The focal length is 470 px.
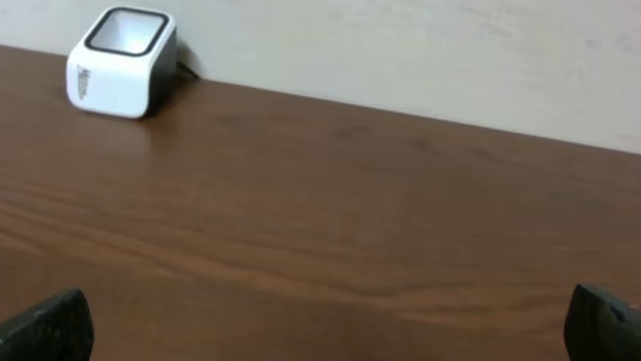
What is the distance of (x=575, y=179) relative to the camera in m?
0.516

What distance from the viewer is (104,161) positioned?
16.43 inches

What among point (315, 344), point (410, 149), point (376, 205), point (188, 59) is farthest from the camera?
point (188, 59)

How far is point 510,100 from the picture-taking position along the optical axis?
579mm

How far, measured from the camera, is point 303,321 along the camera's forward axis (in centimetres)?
30.3

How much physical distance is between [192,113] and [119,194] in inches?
6.24

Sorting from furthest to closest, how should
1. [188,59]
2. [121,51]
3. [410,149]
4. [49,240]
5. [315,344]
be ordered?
[188,59]
[410,149]
[121,51]
[49,240]
[315,344]

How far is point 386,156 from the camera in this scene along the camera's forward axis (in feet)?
1.624

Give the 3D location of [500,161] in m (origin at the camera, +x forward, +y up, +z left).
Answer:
(0.526, 0.022, -0.203)

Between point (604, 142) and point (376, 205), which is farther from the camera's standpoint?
point (604, 142)

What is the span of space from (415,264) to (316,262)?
0.250ft

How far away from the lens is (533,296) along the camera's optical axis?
34.9cm

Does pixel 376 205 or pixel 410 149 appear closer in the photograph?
pixel 376 205

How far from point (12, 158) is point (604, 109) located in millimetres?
650

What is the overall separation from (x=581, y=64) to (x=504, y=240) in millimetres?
287

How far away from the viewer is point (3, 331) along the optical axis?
2.97 inches

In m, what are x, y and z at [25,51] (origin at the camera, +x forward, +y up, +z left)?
(0.593, 0.166, 0.379)

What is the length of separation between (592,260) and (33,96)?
570 mm

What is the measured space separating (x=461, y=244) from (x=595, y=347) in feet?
1.018

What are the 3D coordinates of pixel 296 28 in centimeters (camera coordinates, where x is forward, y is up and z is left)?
(54.8, 18.1, 2.8)

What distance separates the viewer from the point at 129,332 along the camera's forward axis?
10.98 inches

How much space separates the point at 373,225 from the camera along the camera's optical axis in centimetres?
39.4

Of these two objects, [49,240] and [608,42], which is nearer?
[49,240]
